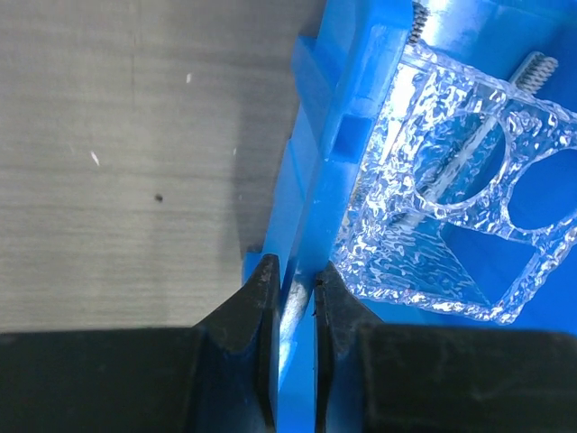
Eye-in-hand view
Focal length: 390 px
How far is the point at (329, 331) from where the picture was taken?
About 78mm
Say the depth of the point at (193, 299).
About 283mm
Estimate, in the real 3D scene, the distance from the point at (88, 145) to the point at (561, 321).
About 259mm
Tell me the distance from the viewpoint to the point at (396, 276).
About 180mm
